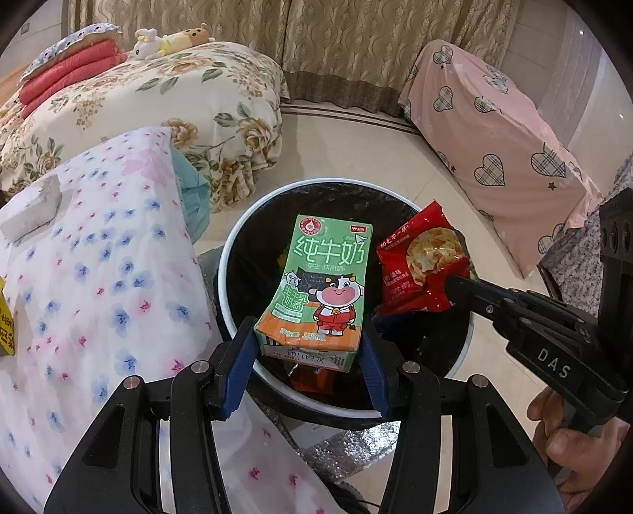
- Along the viewing direction, how far away is the bin at column 237, row 241, in cm? Use a full sentence.
- Along the camera's viewing axis, the bin at column 237, row 241 is 17.6 cm out.
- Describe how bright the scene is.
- Well lit
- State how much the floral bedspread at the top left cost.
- The photo can't show what the bedspread cost.
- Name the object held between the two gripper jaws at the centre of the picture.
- A milk carton
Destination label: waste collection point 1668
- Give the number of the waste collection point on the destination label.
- The waste collection point number is 1668.
